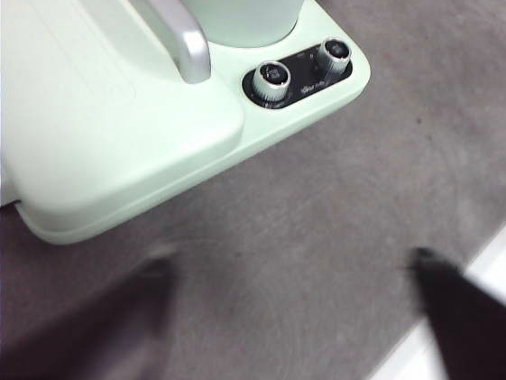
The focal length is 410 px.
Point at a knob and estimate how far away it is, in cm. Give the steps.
Position in the image: (271, 79)
Opposite edges: (265, 100), (276, 62)
Size in pixels = sqrt((276 - 265)^2 + (100 - 62)^2) = 40 px
Real size ≈ 3.8 cm
Distance from the camera = focal length * real size / size in pixels = 410 * 3.8 / 40 = 39.0 cm
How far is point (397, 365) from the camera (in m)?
0.35
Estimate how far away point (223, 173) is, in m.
0.39
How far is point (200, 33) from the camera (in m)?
0.30
